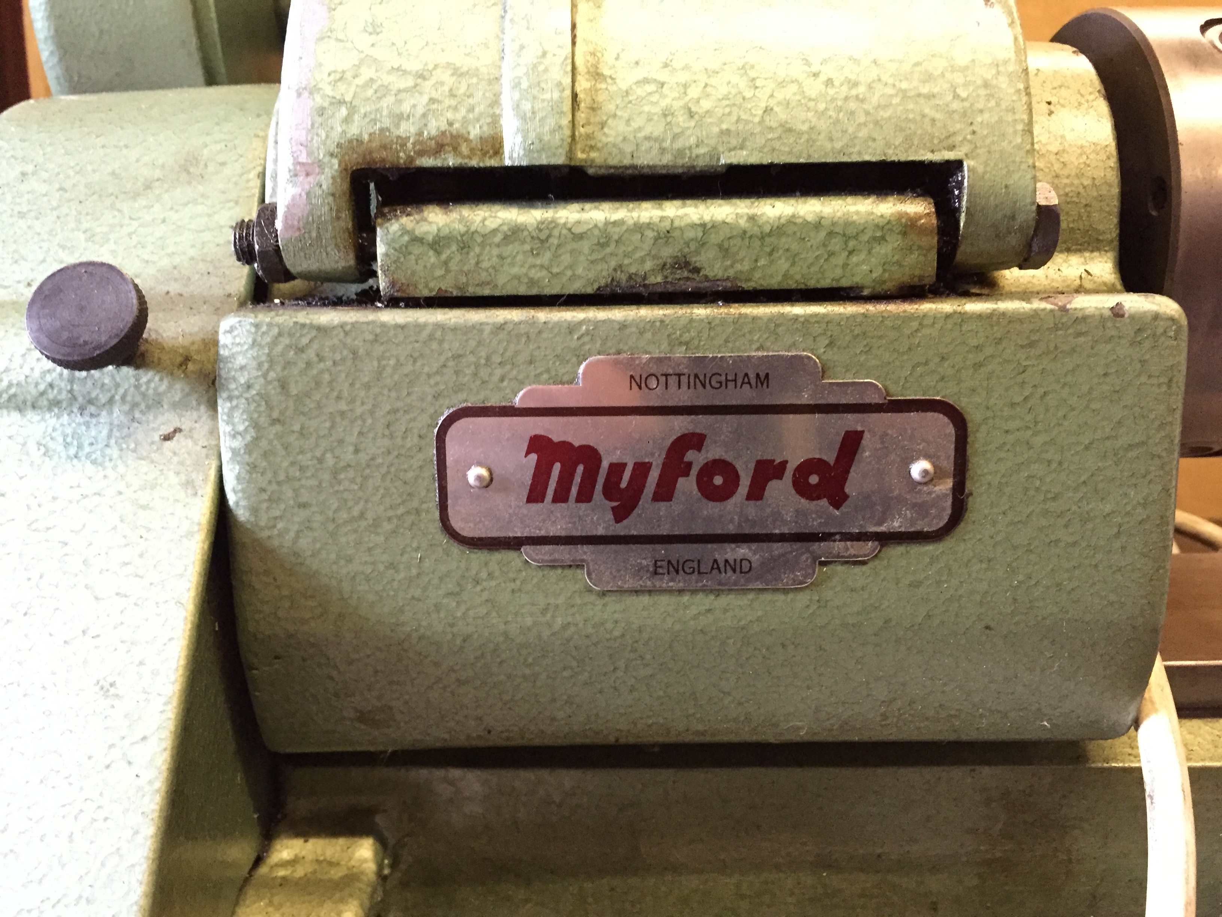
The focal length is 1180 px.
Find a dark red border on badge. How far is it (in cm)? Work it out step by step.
Position in the image: (720, 410)
Opposite edges: (438, 480), (966, 461)
Size in pixels = √((966 − 438)² + (480 − 461)²) = 528 px
Real size ≈ 8.9 cm
Depth = focal length × real size ÷ size in pixels = 1180 × 8.9 ÷ 528 = 19.9 cm
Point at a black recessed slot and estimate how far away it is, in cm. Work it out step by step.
Position in the image: (659, 186)
Opposite edges: (356, 191), (962, 186)
Size in pixels = √((962 − 356)² + (191 − 186)²) = 606 px
Real size ≈ 10.3 cm
Depth = focal length × real size ÷ size in pixels = 1180 × 10.3 ÷ 606 = 20.1 cm
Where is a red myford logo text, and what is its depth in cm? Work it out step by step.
Position in the image: (676, 470)
Opposite edges: (534, 475), (847, 475)
Size in pixels = 847 − 534 = 313 px
Real size ≈ 5.3 cm
Depth = focal length × real size ÷ size in pixels = 1180 × 5.3 ÷ 313 = 20.0 cm
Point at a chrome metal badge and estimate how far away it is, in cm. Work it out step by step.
Position in the image: (700, 471)
Opposite edges: (440, 475), (964, 467)
Size in pixels = √((964 − 440)² + (475 − 467)²) = 524 px
Real size ≈ 8.9 cm
Depth = focal length × real size ÷ size in pixels = 1180 × 8.9 ÷ 524 = 20.0 cm
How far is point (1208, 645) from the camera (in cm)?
25.0
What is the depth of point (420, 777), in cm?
22.9
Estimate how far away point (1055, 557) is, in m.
0.205
